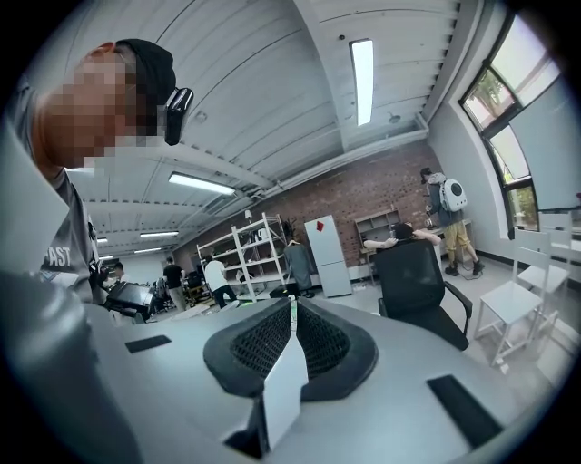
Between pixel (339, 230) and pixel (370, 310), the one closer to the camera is pixel (370, 310).
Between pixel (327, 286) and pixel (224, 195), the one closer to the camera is pixel (327, 286).
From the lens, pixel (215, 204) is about 3.16 m away.
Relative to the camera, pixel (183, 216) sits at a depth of 3.39 m.
